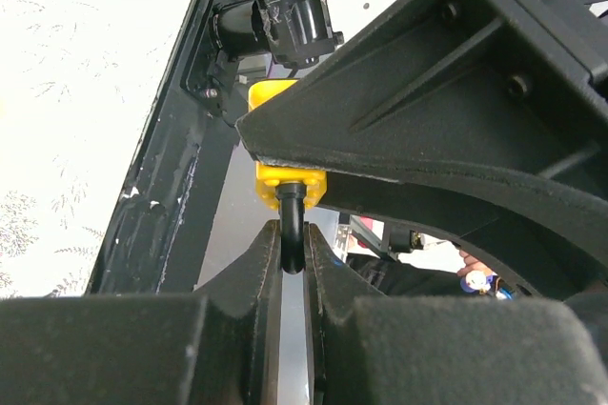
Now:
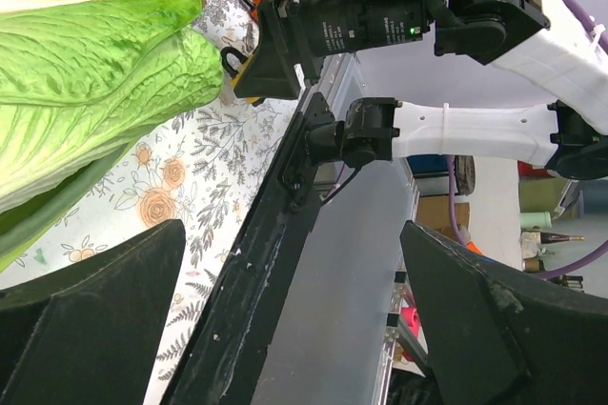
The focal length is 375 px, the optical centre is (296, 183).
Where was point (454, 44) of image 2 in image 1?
moved
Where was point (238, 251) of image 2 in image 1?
[134, 190]
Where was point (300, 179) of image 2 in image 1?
[213, 83]
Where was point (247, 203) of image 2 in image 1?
[138, 127]
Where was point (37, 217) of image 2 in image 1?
out of view
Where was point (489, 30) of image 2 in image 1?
out of view
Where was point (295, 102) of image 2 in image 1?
out of view
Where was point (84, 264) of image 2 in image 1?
on the gripper
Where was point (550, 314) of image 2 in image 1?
on the gripper
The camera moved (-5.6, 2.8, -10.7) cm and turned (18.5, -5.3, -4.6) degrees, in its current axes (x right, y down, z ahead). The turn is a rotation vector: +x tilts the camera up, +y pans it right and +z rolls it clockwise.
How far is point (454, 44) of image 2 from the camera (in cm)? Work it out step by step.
In image 1: it moved, so can't triangulate
Depth: about 31.4 cm
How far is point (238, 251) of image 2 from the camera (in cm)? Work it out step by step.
In image 1: (134, 190)
Lens distortion: small
With the camera's turn undone = (134, 190) rotated by (-18.5, 5.3, 4.6) degrees = (161, 301)
Parallax in x = 161 - 238 = -77 px
Pixels from centre = 161 - 296 = -135 px
Depth = (focal length * move right - pixels from centre * move ahead) / parallax = (375 * (-5.6) - (-135) * (-10.7)) / (-77) = (-2100 - 1444.5) / (-77) = -3544.5 / (-77) = 46.0 cm
